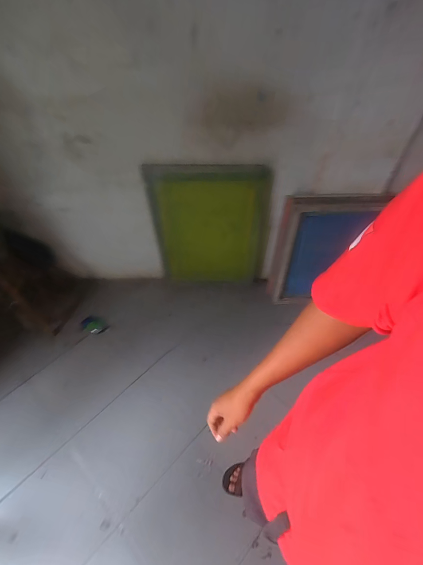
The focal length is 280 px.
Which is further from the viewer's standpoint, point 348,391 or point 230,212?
point 230,212

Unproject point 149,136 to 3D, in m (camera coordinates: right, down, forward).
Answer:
(-0.269, -0.634, 1.222)

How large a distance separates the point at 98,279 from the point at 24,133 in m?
0.796

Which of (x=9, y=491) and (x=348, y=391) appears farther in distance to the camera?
(x=9, y=491)

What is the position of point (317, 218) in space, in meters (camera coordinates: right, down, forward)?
(0.468, -0.284, 1.243)

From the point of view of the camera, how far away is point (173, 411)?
4.437 ft

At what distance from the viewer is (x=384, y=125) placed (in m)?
1.064

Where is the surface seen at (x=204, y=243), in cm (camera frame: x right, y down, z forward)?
(-3.7, -20.9, 150.9)

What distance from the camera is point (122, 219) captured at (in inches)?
54.93

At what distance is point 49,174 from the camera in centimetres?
121.9

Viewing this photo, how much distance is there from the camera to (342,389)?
0.306m

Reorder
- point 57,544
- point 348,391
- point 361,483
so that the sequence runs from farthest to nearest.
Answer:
point 57,544 → point 348,391 → point 361,483

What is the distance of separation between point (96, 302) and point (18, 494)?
2.947 ft

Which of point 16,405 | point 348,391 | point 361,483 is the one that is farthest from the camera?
point 16,405

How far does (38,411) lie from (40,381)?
0.135 m

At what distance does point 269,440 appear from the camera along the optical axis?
1.733 ft

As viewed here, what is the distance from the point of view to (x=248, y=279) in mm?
1741

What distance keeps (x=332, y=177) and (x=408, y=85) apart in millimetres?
367

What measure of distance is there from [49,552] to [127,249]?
4.169 feet

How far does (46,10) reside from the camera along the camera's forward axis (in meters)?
0.849

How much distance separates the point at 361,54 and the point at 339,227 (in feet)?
2.134

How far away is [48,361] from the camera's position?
1.432 metres
